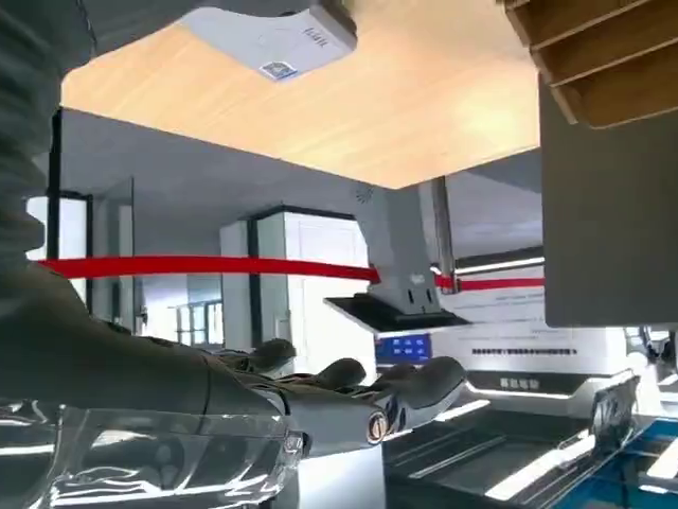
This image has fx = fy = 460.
depth reading for the grey sensor located at [274, 32]: 0.31 metres
the spot at [180, 190] z-depth: 3.28 metres
the spot at [305, 225] z-depth: 3.90 metres
camera distance difference the spot at [485, 125] vs the spot at [673, 82]: 0.36 metres
the spot at [325, 250] camera depth: 4.03 metres
